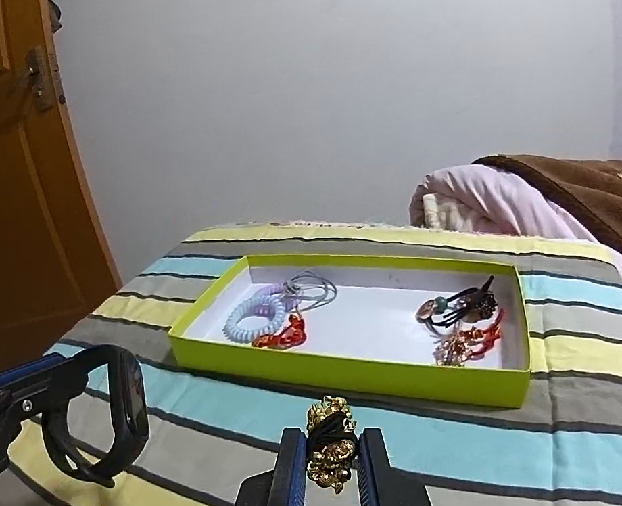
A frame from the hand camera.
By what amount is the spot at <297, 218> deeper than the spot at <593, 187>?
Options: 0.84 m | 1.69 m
0.84 m
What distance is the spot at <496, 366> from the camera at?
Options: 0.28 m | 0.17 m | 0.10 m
0.28 m
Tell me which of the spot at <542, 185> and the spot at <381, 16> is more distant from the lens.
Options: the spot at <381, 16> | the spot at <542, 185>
the spot at <381, 16>
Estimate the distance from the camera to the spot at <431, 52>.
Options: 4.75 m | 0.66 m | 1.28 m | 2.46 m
1.28 m
